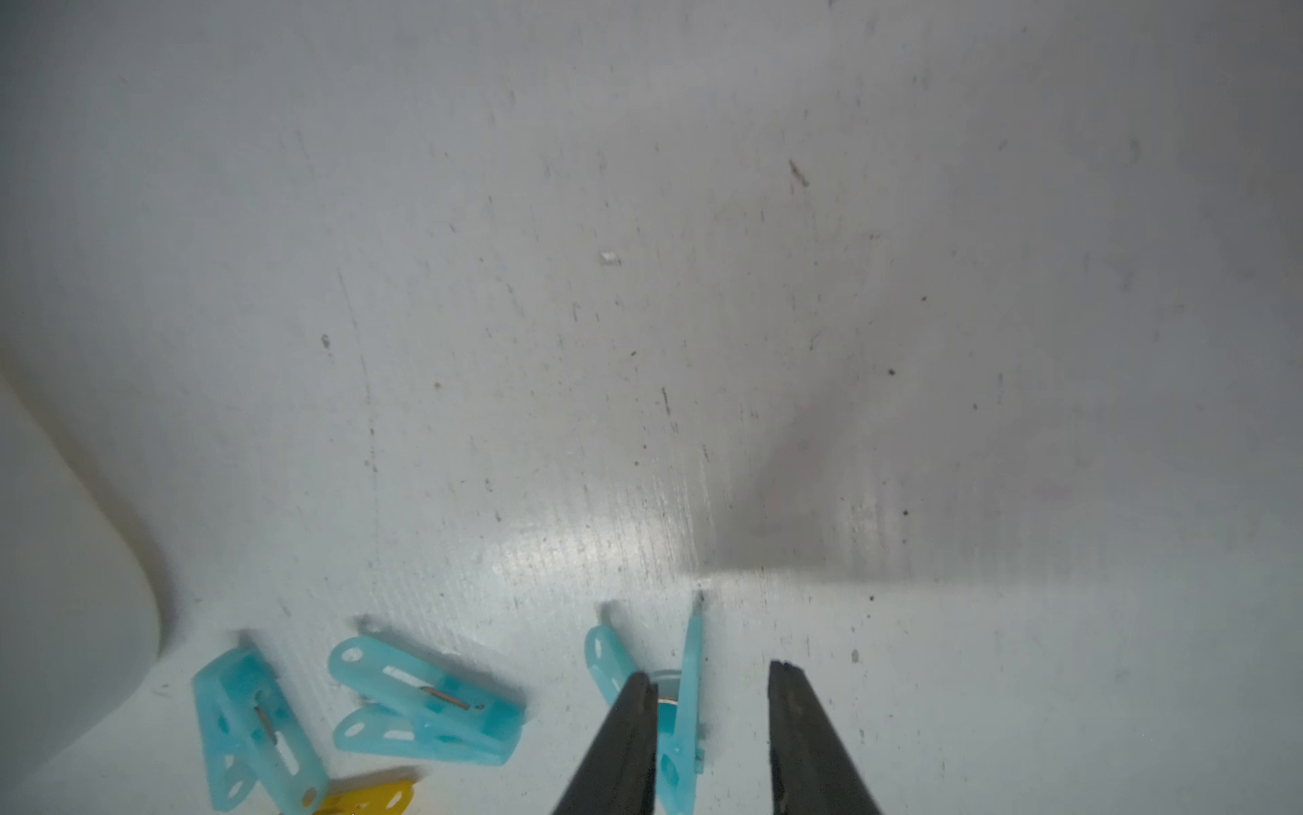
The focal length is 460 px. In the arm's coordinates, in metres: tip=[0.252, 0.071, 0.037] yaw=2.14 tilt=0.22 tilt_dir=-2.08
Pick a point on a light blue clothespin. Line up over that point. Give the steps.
Light blue clothespin: pixel (255, 739)
Spot straight below the gripper: (690, 604)
Gap right in the picture ≈ -0.129 m
Gap up in the picture ≈ -0.050 m
Picture right, in the arm's axes = (cos(yaw), sin(yaw)) = (cos(2.14), sin(2.14)) = (-0.539, 0.842)
Picture up, in the arm's axes = (-sin(yaw), cos(yaw)) = (-0.842, -0.539)
Move = gap right × picture right + gap up × picture up = -0.129 × (-0.539, 0.842) + (-0.050) × (-0.842, -0.539) = (0.112, -0.082) m
Target = tip + move = (0.252, 0.071) + (0.112, -0.082) = (0.364, -0.011) m
Length of the move = √(0.112² + (-0.082)²) = 0.139 m
Already lined up (within 0.02 m)? 0.139 ≥ 0.02, so no
